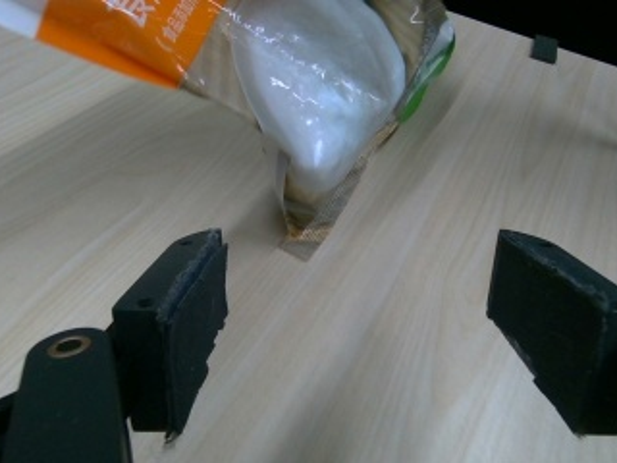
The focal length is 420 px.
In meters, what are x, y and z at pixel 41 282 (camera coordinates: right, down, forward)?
(-0.110, 0.021, 0.175)

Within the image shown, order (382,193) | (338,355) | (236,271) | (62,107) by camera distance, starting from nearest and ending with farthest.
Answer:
1. (338,355)
2. (236,271)
3. (382,193)
4. (62,107)

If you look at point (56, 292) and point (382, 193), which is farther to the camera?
point (382, 193)

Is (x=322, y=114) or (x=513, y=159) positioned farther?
(x=513, y=159)

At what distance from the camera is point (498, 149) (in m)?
0.258

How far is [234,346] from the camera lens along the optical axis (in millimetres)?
165

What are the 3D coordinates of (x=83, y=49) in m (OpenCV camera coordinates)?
(-0.067, -0.055, 0.127)

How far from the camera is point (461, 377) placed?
0.163 m

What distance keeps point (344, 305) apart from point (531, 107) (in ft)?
0.721

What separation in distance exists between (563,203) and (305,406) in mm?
184

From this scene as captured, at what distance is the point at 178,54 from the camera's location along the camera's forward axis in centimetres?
13.1

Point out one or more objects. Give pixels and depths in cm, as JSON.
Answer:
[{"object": "table", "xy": [58, 193], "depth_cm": 20.6}]

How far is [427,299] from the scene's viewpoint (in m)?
0.185

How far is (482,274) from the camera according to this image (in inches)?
7.70

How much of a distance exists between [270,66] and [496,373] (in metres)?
0.146

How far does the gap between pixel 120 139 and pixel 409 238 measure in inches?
6.52

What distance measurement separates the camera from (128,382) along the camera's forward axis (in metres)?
0.070

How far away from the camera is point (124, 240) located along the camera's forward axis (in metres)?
0.192
